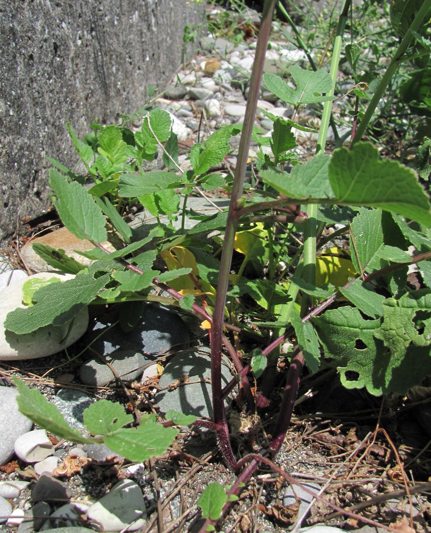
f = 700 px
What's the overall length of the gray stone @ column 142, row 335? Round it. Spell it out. four inches
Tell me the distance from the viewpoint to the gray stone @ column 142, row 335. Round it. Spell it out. twenty-eight inches
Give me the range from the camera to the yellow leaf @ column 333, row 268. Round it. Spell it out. twenty-eight inches
